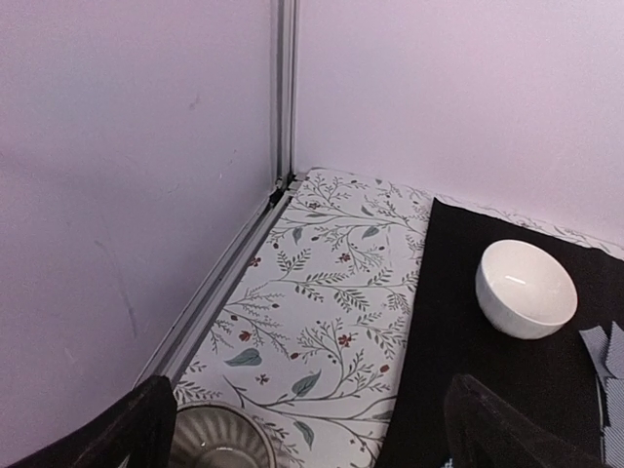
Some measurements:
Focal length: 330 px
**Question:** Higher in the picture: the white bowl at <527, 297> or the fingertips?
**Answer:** the white bowl at <527, 297>

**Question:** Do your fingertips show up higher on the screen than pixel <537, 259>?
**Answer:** no

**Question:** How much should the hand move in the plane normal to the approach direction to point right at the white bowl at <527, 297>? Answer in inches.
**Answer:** 9.8 inches to the right; 4.7 inches down

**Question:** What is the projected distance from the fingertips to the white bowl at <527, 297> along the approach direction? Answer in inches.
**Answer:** 7.6 inches

